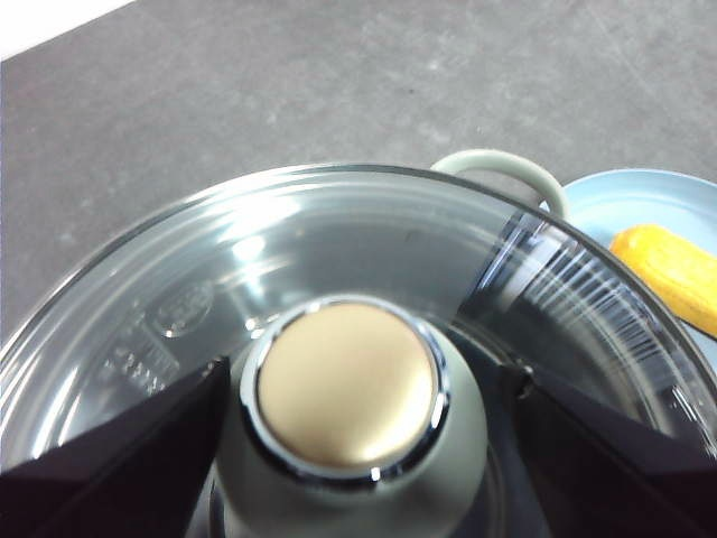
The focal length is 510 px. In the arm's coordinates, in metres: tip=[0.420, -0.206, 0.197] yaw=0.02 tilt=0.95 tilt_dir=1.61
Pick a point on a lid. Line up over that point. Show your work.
Lid: pixel (187, 288)
Going straight down, the gripper lands at: (370, 391)
Gap right in the image ≈ -0.075 m
Gap up in the image ≈ 0.064 m
Image right, in the arm's axes = (cos(yaw), sin(yaw)) = (cos(0.02), sin(0.02)) = (1.000, 0.020)
Image up, in the arm's axes = (-sin(yaw), cos(yaw)) = (-0.020, 1.000)
Move = gap right × image right + gap up × image up = -0.075 × (1.000, 0.020) + 0.064 × (-0.020, 1.000) = (-0.076, 0.062) m
Goal = tip + move = (0.420, -0.206) + (-0.076, 0.062) = (0.344, -0.144) m
Length of the move = √((-0.076)² + 0.062²) = 0.098 m
Already lined up (within 0.02 m)? 0.098 ≥ 0.02, so no
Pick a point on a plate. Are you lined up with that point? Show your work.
Plate: pixel (613, 201)
Going straight down, the gripper lands at: (370, 391)
Gap right in the image ≈ 0.172 m
Gap up in the image ≈ 0.202 m
Image right, in the arm's axes = (cos(yaw), sin(yaw)) = (cos(0.02), sin(0.02)) = (1.000, 0.020)
Image up, in the arm's axes = (-sin(yaw), cos(yaw)) = (-0.020, 1.000)
Move = gap right × image right + gap up × image up = 0.172 × (1.000, 0.020) + 0.202 × (-0.020, 1.000) = (0.168, 0.205) m
Goal = tip + move = (0.420, -0.206) + (0.168, 0.205) = (0.588, -0.001) m
Length of the move = √(0.168² + 0.205²) = 0.265 m
Lined up (within 0.02 m)? 0.265 ≥ 0.02, so no
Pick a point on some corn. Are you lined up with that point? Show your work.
Corn: pixel (673, 266)
Going straight down, the gripper lands at: (370, 391)
Gap right in the image ≈ 0.181 m
Gap up in the image ≈ 0.129 m
Image right, in the arm's axes = (cos(yaw), sin(yaw)) = (cos(0.02), sin(0.02)) = (1.000, 0.020)
Image up, in the arm's axes = (-sin(yaw), cos(yaw)) = (-0.020, 1.000)
Move = gap right × image right + gap up × image up = 0.181 × (1.000, 0.020) + 0.129 × (-0.020, 1.000) = (0.178, 0.133) m
Goal = tip + move = (0.420, -0.206) + (0.178, 0.133) = (0.598, -0.073) m
Length of the move = √(0.178² + 0.133²) = 0.222 m
Lined up (within 0.02 m)? 0.222 ≥ 0.02, so no
